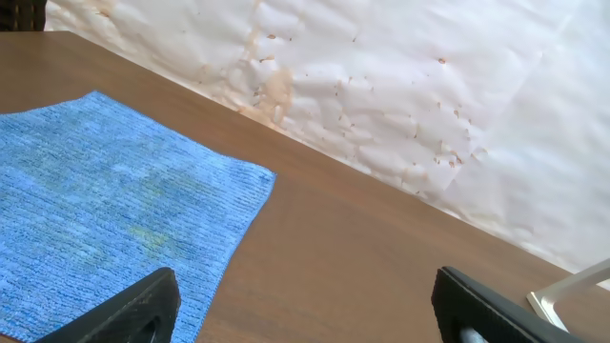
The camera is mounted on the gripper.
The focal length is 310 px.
- Work out how much farther pixel <506, 120> lies from the camera than the blue cloth located at <106, 210> does. Give it in millimeters.
- 266 millimeters
- Along the optical axis, what's the offset from pixel <278, 316> to pixel <105, 78>, in millimeters?
- 225 millimeters
- Could you estimate how far pixel <162, 264> is from the camera, in millimeters?
- 275 millimeters
- Estimate how far pixel <506, 120> lies from the blue cloth located at <106, 210> in the physical scene. Give it in millimeters.
- 639 millimeters
- Pixel <102, 14> nearer to the lens than pixel <145, 118>?
- nope
- Let me know the depth of pixel <365, 156>. Give it in millimeters.
- 627 millimeters
- how far away is pixel <365, 156> from pixel <278, 316>
Give it in millimeters.
- 411 millimeters
